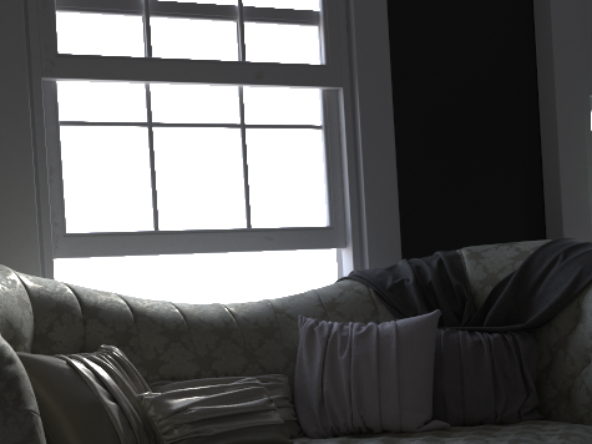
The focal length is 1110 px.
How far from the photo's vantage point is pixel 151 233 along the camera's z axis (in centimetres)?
466

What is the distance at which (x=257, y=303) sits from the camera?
4321mm

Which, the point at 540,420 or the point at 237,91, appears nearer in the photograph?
the point at 540,420

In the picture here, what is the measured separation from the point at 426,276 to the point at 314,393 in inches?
31.6

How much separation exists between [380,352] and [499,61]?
2.17m

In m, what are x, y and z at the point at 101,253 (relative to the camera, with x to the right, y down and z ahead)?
(-0.80, 0.13, 4.56)

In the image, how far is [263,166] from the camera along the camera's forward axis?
4949 millimetres

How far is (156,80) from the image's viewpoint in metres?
4.69

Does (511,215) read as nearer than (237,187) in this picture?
No

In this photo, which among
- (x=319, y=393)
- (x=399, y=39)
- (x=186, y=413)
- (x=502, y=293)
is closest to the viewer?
(x=186, y=413)

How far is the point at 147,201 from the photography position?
4.70 m

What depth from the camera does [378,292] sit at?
440 cm

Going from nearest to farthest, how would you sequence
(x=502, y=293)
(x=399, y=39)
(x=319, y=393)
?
(x=319, y=393) < (x=502, y=293) < (x=399, y=39)

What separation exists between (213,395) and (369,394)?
2.03ft

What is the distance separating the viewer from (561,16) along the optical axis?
5.61 meters

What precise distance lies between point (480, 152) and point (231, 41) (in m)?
1.40

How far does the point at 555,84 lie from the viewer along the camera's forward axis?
5559mm

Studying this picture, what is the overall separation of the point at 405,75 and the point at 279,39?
0.70m

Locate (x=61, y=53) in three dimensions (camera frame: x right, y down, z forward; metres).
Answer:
(-0.95, -0.68, 4.55)

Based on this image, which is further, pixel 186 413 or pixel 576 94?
pixel 576 94

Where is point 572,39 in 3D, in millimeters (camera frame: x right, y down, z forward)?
(1371, -897, 5629)

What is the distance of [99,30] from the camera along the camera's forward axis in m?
4.63

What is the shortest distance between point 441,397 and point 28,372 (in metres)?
1.53
